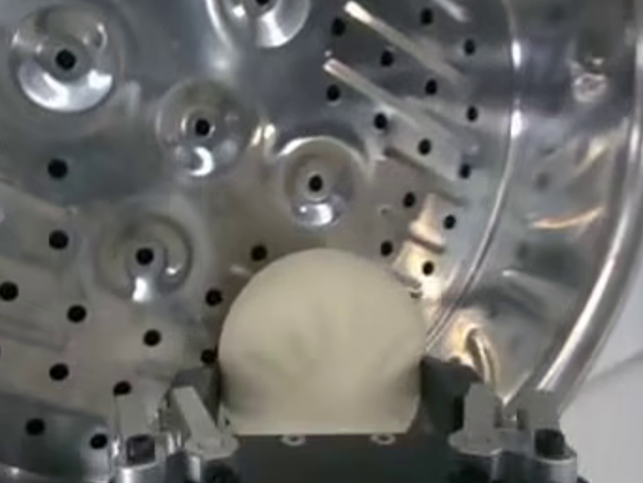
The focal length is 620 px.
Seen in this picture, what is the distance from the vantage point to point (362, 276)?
232 millimetres

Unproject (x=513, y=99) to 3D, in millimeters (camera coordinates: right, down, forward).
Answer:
(82, -61, 269)

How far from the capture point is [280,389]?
0.732 ft

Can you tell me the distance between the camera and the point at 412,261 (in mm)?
269

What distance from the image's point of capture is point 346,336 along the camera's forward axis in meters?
0.225

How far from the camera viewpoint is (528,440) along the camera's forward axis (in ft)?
0.519

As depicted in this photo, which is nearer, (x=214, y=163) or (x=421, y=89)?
(x=214, y=163)

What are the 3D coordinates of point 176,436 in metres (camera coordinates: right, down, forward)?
(-0.038, 0.051, 0.162)

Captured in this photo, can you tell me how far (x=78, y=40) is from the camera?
198 millimetres

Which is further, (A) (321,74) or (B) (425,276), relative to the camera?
(B) (425,276)

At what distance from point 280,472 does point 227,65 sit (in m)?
0.141

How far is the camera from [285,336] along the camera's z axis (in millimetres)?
226

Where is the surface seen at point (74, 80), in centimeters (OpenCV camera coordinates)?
(-8.2, -5.3, 20.1)

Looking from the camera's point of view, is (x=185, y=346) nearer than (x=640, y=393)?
Yes

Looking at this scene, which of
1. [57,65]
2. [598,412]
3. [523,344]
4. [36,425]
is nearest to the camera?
[57,65]

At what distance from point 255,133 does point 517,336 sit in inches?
5.19

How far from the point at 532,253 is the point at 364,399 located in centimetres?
9.7

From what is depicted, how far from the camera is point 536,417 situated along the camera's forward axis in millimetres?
169

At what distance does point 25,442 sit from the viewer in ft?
0.720

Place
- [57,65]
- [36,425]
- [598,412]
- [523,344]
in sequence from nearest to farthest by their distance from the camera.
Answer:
1. [57,65]
2. [36,425]
3. [523,344]
4. [598,412]

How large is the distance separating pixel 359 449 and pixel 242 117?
0.416 feet

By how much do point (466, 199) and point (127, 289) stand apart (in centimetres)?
14.7

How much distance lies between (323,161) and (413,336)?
2.96 inches
